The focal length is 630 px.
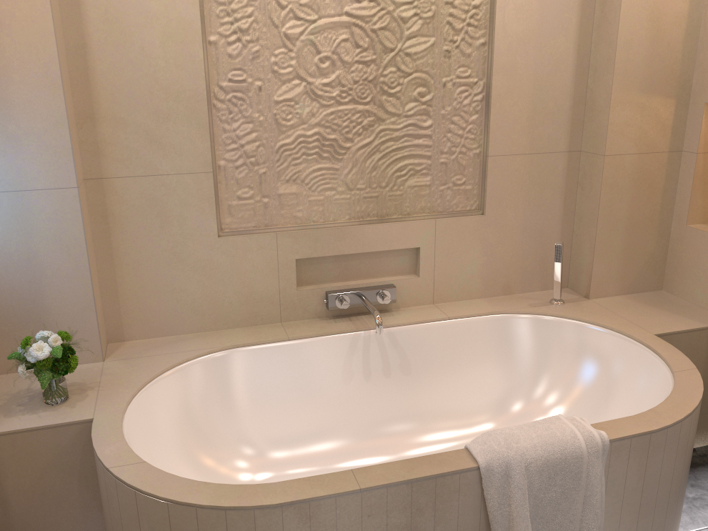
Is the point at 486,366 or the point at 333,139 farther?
the point at 486,366

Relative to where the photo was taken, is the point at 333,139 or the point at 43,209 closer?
the point at 43,209

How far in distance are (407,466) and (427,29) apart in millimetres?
1559

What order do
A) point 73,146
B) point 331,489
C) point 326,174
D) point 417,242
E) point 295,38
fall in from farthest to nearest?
point 417,242
point 326,174
point 295,38
point 73,146
point 331,489

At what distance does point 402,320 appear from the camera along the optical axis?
2469mm

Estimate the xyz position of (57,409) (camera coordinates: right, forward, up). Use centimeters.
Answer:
(-87, 186, -42)

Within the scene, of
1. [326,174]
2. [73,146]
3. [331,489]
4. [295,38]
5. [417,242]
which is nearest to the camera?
[331,489]

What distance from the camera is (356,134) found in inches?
93.1

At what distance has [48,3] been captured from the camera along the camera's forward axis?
71.3 inches

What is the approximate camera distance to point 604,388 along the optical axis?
237cm

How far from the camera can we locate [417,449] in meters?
2.36

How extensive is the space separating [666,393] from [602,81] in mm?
1197

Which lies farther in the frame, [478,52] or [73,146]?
[478,52]

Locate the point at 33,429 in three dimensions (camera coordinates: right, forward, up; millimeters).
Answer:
(-900, 1771, -461)

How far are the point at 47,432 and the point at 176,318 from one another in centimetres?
66

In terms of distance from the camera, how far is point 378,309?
257 cm

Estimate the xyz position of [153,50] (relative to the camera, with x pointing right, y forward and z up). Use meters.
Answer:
(-0.65, 2.06, 0.70)

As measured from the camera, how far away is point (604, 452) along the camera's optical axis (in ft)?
5.45

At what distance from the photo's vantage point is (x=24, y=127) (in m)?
1.89

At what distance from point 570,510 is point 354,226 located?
124cm

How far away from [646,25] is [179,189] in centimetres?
182

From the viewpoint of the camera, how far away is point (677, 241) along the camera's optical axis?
2654 mm

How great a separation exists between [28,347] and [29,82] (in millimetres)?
778
